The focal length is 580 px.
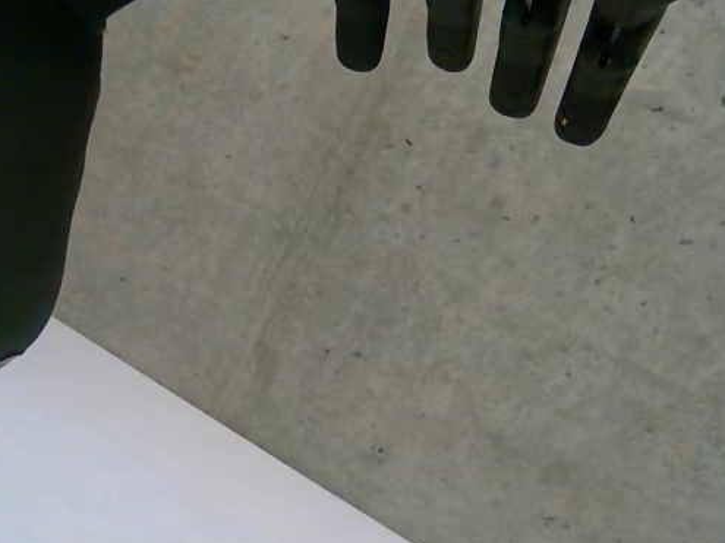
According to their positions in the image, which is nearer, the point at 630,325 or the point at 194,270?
the point at 630,325

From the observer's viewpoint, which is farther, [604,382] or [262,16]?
[262,16]

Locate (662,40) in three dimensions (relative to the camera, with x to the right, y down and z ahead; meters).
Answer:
(0.324, -0.250, 0.635)

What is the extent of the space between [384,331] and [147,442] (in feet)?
0.966

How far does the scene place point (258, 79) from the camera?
2.465 ft

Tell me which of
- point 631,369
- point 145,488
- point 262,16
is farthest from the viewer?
point 262,16

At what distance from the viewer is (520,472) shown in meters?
0.656

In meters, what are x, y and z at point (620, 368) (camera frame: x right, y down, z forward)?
(0.279, 0.105, 0.635)

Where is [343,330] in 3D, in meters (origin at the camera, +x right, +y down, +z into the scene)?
(-0.024, 0.072, 0.712)

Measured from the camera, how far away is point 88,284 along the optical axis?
0.804m

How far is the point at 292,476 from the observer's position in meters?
0.696

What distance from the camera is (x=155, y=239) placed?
78.0 cm

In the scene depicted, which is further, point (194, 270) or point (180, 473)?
point (194, 270)

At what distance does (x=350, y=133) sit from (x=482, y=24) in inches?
7.84

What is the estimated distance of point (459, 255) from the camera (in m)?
0.682

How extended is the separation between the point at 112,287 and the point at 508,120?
1.868ft

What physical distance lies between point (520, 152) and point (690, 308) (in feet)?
0.805

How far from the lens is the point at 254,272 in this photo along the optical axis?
744 millimetres

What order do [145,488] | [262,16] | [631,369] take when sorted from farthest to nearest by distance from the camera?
[262,16], [631,369], [145,488]

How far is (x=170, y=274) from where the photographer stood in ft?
2.535

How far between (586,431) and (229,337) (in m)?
0.443

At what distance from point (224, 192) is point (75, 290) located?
0.887ft

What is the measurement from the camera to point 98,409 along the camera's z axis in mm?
618
